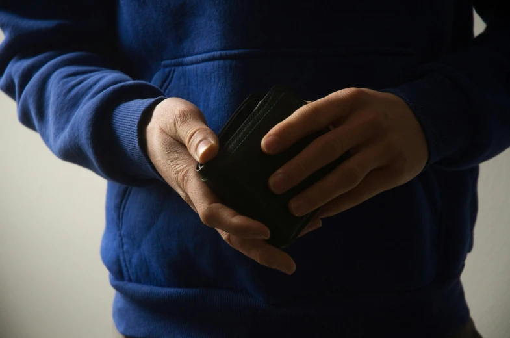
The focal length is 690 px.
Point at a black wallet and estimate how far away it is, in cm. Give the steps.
Location: (257, 166)
Endpoints: (253, 93), (271, 244)
Size in pixels = √((271 - 253)² + (244 - 93)²) = 152 px
Physical size ≈ 12.0 cm
Depth = focal length · physical size / size in pixels = 690 · 12.0 / 152 = 54.5 cm
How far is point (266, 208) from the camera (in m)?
0.544
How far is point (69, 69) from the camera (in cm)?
71.4
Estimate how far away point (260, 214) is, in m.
0.546
